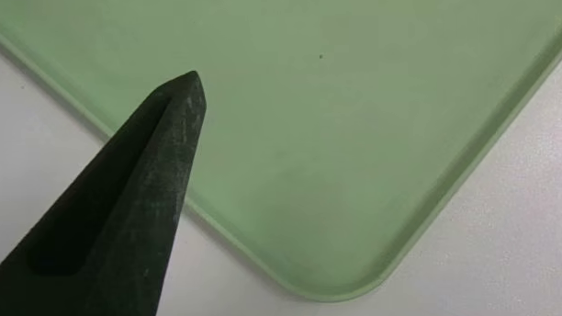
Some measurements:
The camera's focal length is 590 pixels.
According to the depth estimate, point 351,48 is 11 in from the camera.
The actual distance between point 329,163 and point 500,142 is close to 3 in.
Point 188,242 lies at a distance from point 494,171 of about 6 in.
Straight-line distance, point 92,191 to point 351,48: 8 in.
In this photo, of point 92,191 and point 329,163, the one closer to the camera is point 92,191.
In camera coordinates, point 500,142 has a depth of 11 in.
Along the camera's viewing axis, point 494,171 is 11 in out.
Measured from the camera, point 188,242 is 11 in away.
